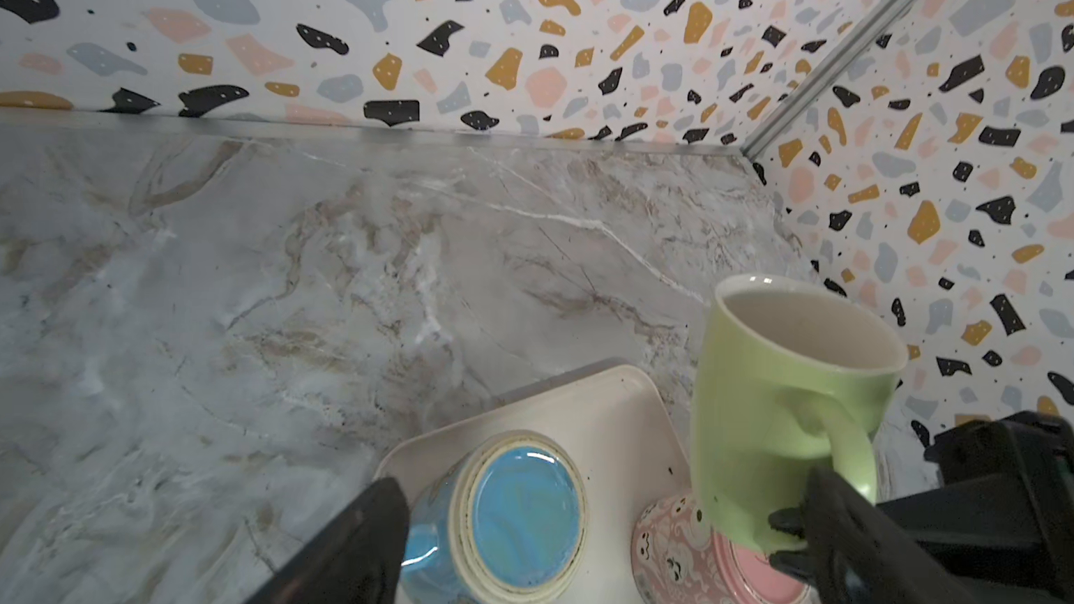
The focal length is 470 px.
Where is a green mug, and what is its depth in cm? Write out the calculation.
Position in the image: (804, 358)
Opposite edges: (694, 396), (870, 438)
Span in the image = √((870 - 694)² + (438 - 396)²) = 181 px
True span ≈ 7.5 cm
Depth = focal length · true span / span in the image = 470 · 7.5 / 181 = 19.5 cm
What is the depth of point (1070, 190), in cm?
62.1
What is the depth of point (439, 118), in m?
0.543
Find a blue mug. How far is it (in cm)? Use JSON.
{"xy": [501, 515], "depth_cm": 25.4}
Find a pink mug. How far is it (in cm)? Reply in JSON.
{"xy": [701, 579], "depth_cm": 31.7}
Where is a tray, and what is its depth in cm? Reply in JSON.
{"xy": [604, 416], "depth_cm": 44.5}
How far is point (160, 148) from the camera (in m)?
0.370
